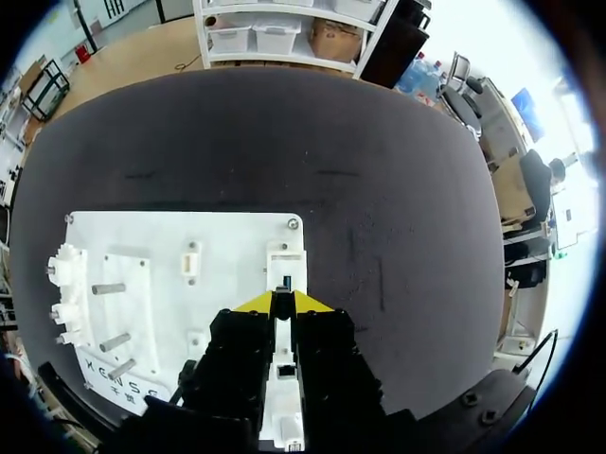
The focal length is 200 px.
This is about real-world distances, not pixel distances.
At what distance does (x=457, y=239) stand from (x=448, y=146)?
170 millimetres

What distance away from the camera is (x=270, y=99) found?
0.211 m

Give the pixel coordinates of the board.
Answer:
(160,246)

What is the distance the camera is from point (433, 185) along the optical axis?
0.731 ft

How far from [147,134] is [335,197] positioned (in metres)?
0.232

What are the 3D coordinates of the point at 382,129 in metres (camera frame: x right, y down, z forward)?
(0.121, -0.123, 0.229)

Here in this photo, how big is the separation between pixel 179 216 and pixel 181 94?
0.576 ft

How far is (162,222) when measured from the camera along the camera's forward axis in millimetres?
156

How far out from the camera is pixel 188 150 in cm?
18.2

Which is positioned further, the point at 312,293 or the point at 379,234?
the point at 379,234

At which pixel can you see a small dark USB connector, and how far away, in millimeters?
(286, 281), 139 millimeters

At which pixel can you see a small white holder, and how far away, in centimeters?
[192, 257], 14.3 centimeters

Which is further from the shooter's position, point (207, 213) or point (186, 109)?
point (186, 109)

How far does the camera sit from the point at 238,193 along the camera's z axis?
0.180 m

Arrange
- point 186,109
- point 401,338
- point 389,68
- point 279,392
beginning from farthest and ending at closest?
1. point 389,68
2. point 186,109
3. point 401,338
4. point 279,392

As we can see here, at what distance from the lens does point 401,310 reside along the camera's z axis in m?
0.178

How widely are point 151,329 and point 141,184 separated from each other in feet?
0.478

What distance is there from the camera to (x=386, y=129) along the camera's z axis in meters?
0.230

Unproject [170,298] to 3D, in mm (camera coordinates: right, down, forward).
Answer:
(-105, 68, 142)

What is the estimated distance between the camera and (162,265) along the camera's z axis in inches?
5.80
